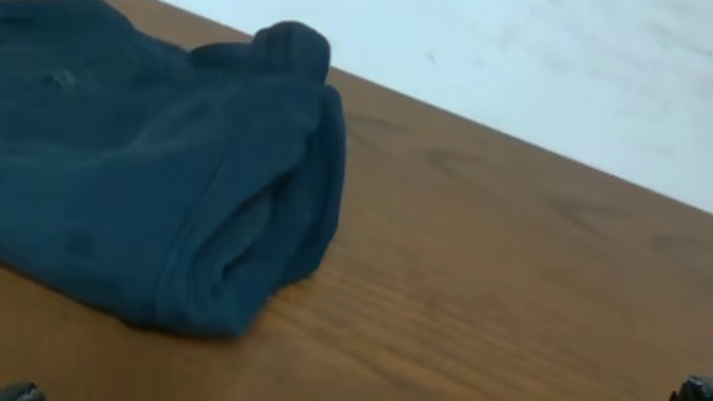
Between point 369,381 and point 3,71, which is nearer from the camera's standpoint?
point 369,381

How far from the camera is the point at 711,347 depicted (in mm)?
453

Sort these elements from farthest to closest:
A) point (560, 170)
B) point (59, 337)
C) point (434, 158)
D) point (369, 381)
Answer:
point (560, 170), point (434, 158), point (369, 381), point (59, 337)

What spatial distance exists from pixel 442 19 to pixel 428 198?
18.9 centimetres

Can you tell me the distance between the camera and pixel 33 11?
43.5 centimetres

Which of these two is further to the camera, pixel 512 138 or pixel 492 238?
pixel 512 138

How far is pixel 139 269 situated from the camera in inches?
11.37

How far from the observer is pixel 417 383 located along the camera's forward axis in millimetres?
334

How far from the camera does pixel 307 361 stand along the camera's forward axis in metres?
0.321

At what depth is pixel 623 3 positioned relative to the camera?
55.4 cm

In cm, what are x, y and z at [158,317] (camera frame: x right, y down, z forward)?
(-8.8, 5.2, 29.4)

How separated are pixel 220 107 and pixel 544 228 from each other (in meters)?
0.270

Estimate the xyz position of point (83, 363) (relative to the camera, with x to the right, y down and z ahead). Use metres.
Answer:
(-0.116, 0.069, 0.279)

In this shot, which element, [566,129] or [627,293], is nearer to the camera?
[627,293]

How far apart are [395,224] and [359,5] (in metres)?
0.240

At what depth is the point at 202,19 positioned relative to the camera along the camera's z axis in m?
0.604

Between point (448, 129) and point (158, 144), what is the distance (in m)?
0.311

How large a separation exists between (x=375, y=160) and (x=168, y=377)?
0.260 metres

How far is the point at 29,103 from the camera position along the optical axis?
1.169ft

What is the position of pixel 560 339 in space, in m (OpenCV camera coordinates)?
(0.126, 0.085, 0.403)

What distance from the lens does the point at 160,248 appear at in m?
0.293

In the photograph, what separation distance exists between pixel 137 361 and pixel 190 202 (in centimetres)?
7.5

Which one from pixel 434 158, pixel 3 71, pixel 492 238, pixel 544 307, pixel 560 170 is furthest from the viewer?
pixel 560 170
